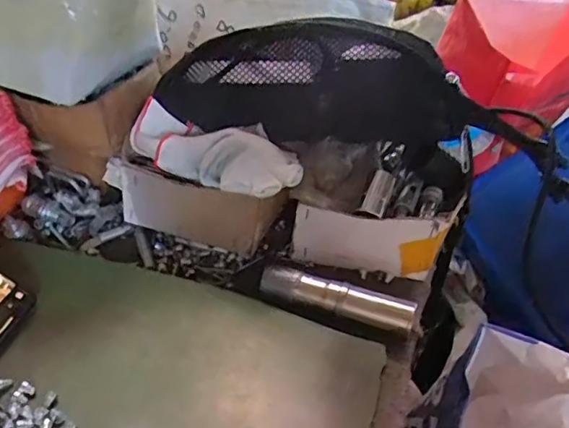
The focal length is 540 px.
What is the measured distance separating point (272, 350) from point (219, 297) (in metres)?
0.06

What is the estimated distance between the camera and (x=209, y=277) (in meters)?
0.45

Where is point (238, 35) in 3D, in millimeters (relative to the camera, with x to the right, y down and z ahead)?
(-39, -150, 456)

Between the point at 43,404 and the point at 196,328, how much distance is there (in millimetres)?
110

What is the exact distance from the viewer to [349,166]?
46.8cm

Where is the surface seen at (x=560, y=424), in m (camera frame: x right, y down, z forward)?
(0.245, 0.186, 0.480)

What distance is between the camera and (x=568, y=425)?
0.47 metres

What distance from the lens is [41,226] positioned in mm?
487

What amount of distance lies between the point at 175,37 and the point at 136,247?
37.7cm

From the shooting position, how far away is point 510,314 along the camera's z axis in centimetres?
92.7

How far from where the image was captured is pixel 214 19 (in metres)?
0.73

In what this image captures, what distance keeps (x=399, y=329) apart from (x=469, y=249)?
1.836 ft

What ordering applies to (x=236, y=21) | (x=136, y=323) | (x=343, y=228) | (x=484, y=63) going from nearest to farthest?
1. (x=136, y=323)
2. (x=343, y=228)
3. (x=236, y=21)
4. (x=484, y=63)

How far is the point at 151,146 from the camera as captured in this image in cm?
45.8

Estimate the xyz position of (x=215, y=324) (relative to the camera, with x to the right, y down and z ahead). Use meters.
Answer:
(-0.051, 0.082, 0.402)

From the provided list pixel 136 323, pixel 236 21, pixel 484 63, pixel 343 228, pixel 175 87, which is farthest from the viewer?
pixel 484 63

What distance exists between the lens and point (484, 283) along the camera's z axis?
92.8cm

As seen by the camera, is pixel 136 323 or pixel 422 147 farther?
pixel 422 147

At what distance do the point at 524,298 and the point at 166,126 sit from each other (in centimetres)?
71.6

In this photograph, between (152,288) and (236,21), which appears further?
(236,21)

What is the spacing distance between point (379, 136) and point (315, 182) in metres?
0.10

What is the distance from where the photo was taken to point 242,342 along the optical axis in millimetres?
395
